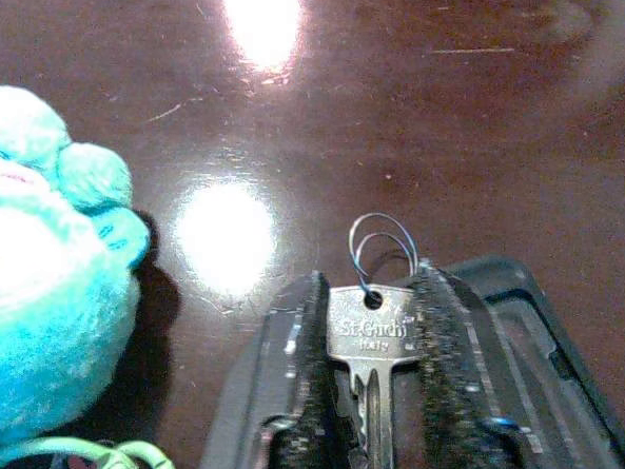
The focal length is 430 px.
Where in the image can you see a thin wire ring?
(383, 243)

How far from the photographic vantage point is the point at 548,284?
115 mm

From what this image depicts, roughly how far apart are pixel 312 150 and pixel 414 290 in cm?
6.4

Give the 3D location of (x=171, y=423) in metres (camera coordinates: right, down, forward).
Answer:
(-0.032, 0.043, 0.099)

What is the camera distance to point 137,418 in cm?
10.1

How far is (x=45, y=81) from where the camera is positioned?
0.544 ft

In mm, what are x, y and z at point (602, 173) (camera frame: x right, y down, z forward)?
(95, -20, 137)

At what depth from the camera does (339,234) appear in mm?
126

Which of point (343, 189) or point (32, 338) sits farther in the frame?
point (343, 189)

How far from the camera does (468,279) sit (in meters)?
0.115

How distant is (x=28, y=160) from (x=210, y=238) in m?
0.050

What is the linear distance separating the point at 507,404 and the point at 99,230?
0.339 feet

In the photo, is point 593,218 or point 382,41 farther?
point 382,41

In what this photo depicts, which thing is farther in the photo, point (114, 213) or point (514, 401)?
point (114, 213)

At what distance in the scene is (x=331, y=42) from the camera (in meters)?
0.178

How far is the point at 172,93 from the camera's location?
0.162m

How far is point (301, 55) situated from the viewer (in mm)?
174

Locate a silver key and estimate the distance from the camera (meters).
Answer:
(371, 335), 0.102 meters

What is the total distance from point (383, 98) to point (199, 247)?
0.087 metres
